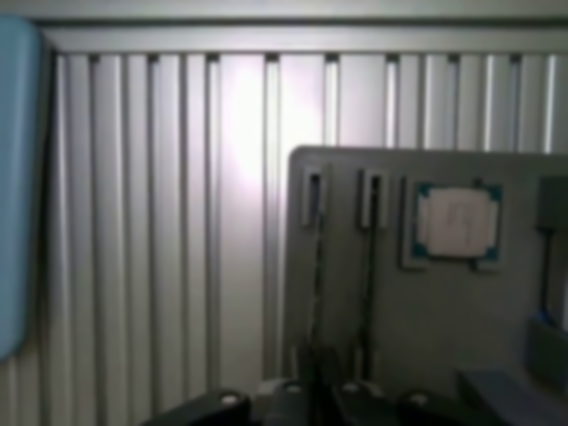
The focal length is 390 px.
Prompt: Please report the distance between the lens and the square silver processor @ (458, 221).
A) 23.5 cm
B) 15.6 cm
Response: A

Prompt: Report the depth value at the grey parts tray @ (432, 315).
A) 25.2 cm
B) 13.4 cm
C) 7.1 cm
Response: A

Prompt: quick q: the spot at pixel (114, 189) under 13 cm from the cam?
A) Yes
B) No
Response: B

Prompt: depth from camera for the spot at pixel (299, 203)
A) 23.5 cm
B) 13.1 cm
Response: A

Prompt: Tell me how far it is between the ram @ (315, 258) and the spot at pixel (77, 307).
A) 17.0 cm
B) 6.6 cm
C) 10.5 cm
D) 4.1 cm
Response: A

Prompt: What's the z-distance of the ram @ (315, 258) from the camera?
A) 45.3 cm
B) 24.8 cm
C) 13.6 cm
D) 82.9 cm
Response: B

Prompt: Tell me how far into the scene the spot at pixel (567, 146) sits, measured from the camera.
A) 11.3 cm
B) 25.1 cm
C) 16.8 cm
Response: B

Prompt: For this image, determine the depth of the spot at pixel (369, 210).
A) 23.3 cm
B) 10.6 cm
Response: A

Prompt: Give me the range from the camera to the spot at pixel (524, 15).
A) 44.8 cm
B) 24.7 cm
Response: B

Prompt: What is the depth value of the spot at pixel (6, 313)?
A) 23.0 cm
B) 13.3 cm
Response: A

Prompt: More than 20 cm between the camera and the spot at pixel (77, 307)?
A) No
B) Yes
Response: B

